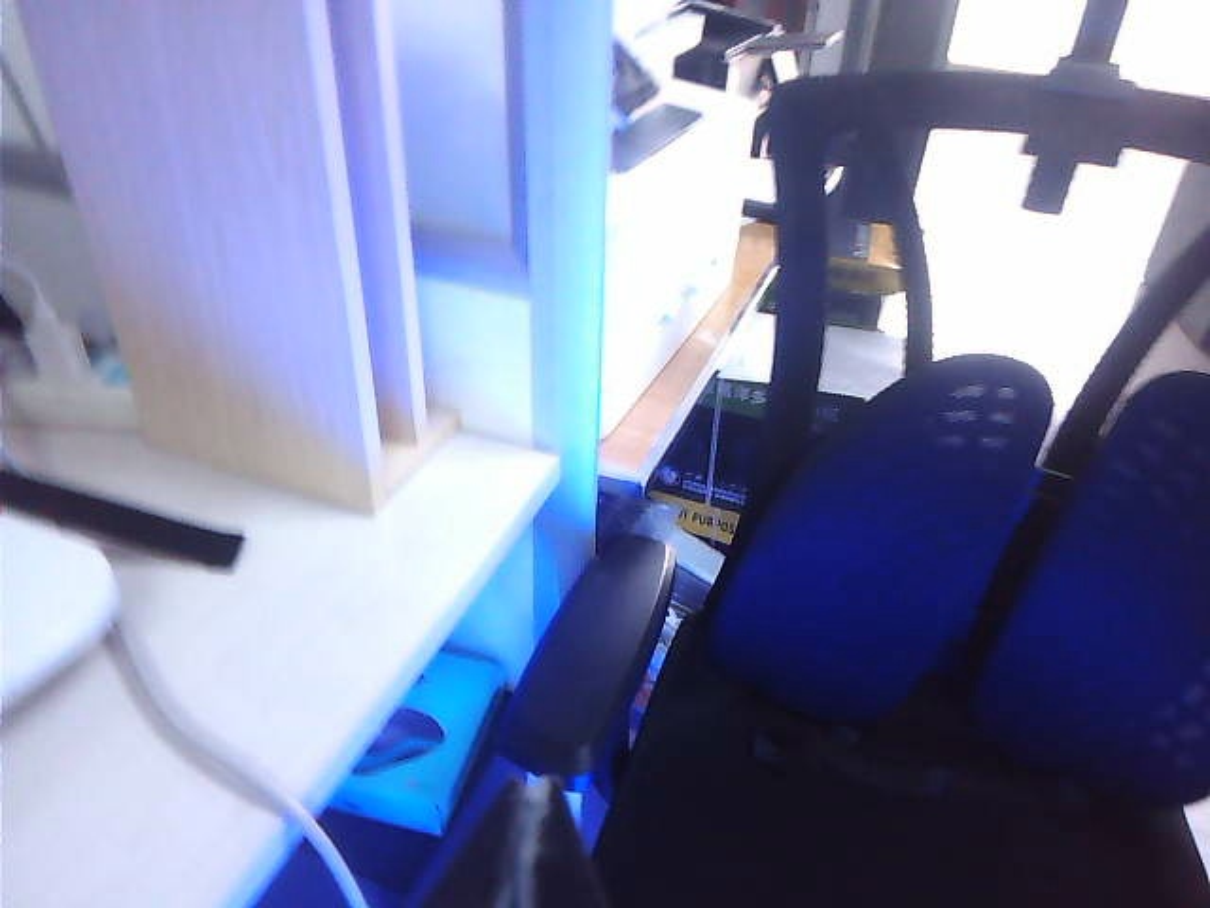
Prompt: Wider than 120 millimeters? I mean the armrest. Return JSON.
Response: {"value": false}

Prompt: camera to the armrest distance pls
(Unit: millimetres) Return JSON.
Response: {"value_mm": 610}

